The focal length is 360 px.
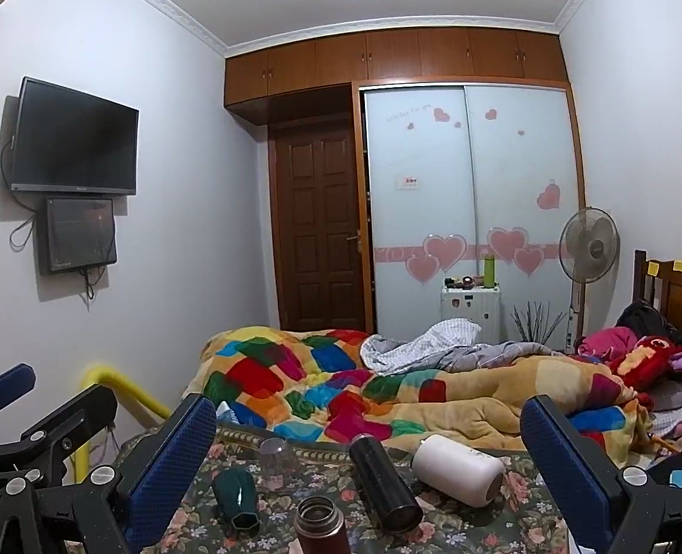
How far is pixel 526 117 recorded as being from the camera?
6.799ft

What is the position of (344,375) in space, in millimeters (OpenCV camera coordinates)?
(11, 321, 1152)

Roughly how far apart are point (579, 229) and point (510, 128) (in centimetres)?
90.1

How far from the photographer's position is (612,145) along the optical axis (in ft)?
5.07

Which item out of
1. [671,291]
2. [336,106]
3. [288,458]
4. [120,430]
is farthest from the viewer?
[336,106]

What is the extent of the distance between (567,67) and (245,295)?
3.07m

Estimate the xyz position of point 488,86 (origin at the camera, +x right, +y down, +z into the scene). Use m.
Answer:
(0.988, -1.332, 2.097)

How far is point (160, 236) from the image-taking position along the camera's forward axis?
183.4 centimetres

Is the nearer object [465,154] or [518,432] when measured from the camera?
[518,432]

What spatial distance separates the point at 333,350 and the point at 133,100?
5.325ft

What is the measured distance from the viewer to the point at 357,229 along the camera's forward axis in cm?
302.9

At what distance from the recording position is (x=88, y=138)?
1.18 metres

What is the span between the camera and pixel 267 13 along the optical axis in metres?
1.96

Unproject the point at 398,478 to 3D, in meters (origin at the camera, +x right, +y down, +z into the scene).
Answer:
(0.082, 0.297, 0.471)

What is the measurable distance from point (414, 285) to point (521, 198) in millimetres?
951

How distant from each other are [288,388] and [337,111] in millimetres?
2513

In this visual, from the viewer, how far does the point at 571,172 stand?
6.723ft

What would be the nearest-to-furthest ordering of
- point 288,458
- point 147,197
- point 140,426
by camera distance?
1. point 288,458
2. point 140,426
3. point 147,197

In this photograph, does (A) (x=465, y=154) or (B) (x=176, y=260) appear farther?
(A) (x=465, y=154)

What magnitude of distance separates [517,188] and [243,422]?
7.070 ft

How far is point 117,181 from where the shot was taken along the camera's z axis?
1.38 metres

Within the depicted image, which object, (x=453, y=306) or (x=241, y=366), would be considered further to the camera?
(x=453, y=306)

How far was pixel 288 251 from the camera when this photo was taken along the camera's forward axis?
125.65 inches
